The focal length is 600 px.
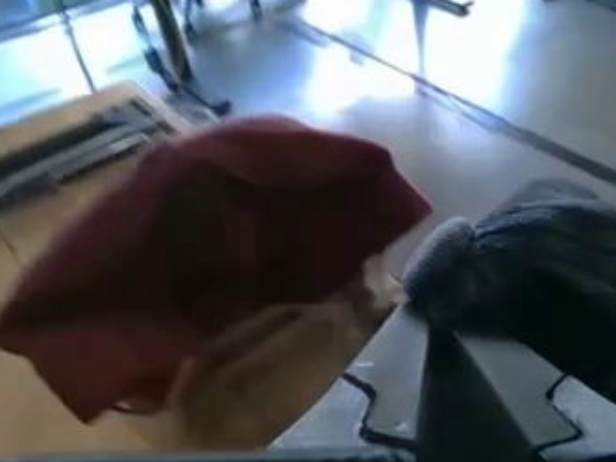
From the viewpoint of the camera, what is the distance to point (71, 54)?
10.190 feet

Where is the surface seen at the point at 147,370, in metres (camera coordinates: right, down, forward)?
(-0.066, 0.059, 0.263)

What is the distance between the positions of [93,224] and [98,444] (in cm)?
18.8

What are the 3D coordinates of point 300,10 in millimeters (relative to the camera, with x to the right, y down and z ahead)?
(-30, -1168, 3181)

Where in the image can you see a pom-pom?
(615, 285)

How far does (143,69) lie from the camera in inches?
113.35

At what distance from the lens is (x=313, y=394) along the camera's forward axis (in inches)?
15.34

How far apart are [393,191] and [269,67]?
2.529 meters

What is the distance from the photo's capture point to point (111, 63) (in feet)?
9.688

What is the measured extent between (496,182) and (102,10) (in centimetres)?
261.4

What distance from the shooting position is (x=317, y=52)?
2763mm

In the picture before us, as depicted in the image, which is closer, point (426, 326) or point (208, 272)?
point (426, 326)

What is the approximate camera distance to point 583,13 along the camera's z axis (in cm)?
265.6

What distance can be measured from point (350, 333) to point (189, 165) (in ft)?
0.632

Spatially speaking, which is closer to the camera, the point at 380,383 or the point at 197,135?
the point at 380,383

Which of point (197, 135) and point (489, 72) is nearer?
point (197, 135)

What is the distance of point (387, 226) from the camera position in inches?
11.94

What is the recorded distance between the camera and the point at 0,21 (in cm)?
336.9
